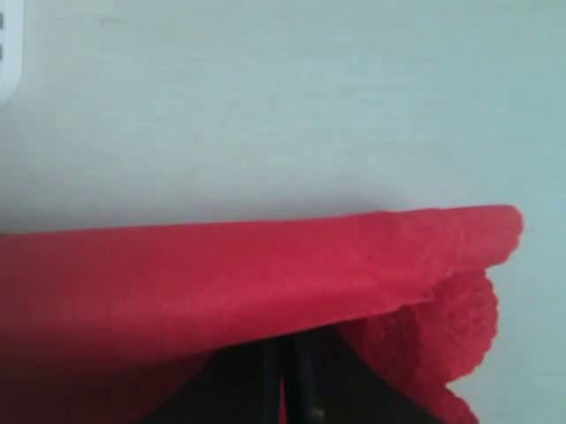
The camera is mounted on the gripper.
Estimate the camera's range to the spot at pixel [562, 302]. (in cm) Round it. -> 11 cm.
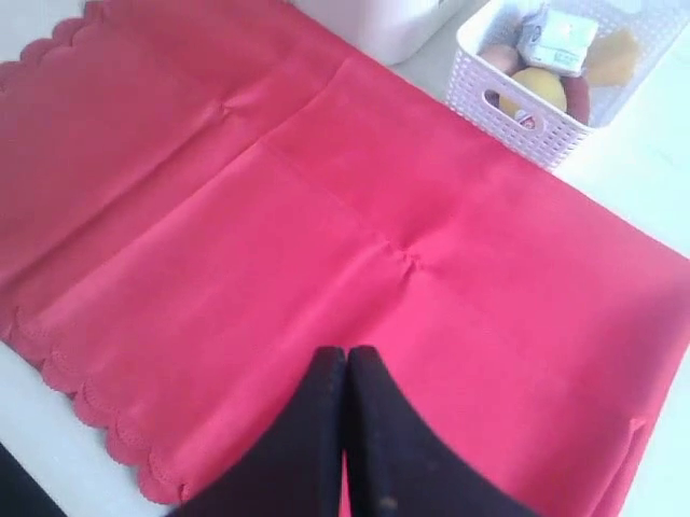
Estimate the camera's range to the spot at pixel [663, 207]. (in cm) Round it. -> 50 cm.
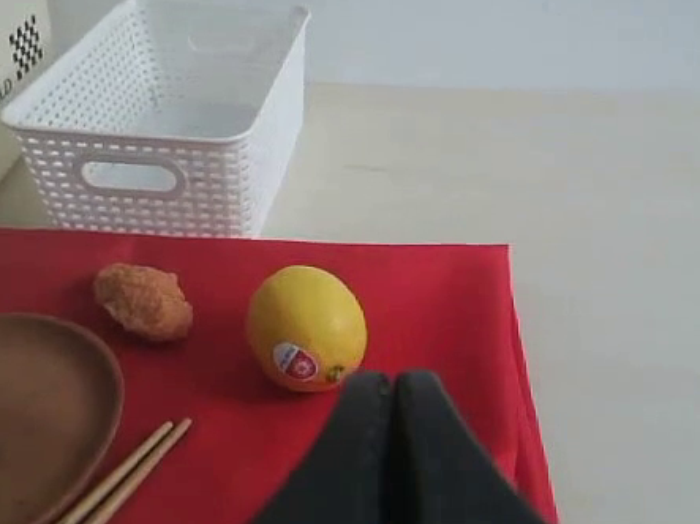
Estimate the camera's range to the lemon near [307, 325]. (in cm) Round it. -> 37 cm.
